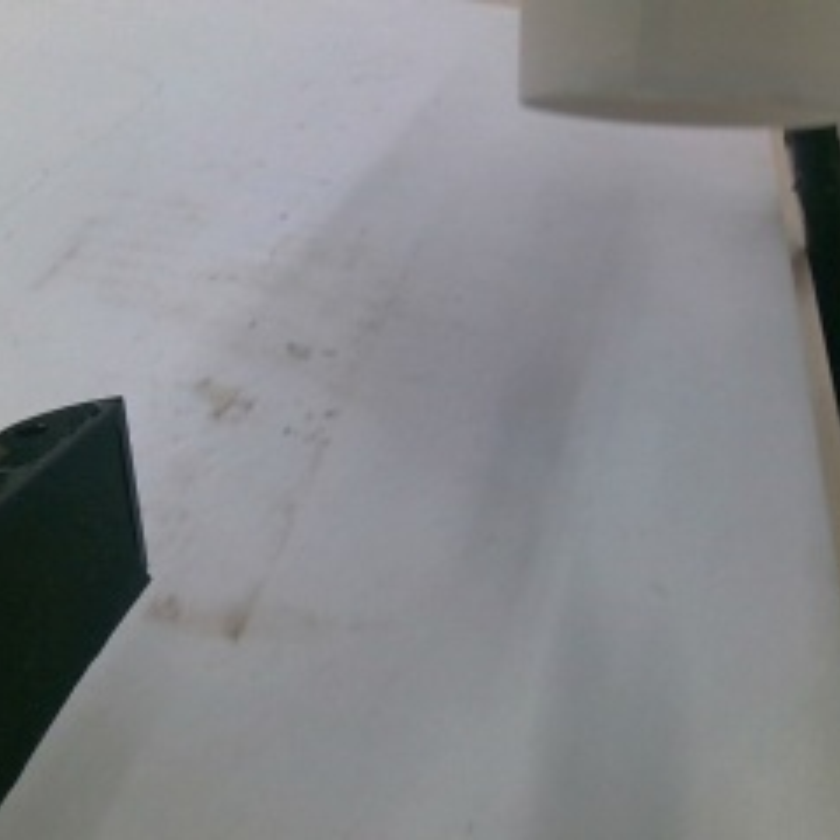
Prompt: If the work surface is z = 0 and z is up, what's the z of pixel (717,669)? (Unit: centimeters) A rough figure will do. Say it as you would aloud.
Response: zero centimetres

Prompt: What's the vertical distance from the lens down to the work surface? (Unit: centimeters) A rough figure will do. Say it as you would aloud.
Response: sixteen centimetres

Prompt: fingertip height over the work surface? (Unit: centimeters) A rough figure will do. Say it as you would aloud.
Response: eight centimetres

